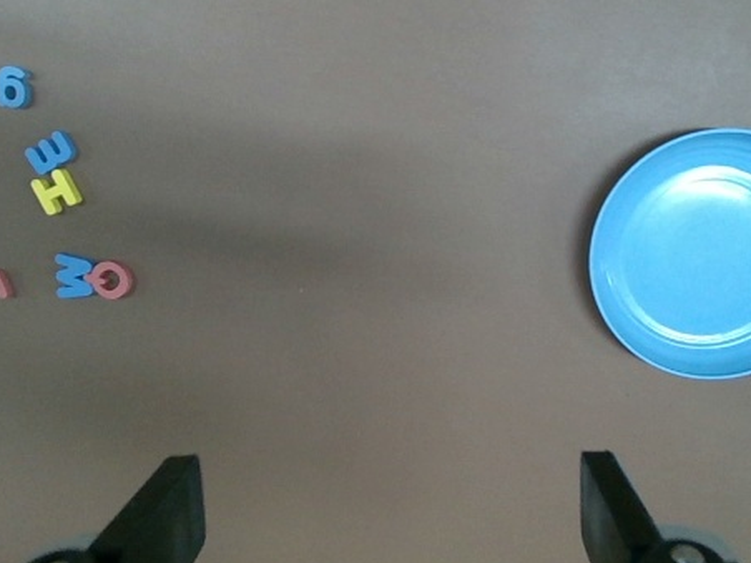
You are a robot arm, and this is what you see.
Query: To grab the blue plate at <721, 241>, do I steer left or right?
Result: Right, as far as I can tell.
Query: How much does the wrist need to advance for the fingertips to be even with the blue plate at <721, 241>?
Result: 13.5 in from the fingertips.
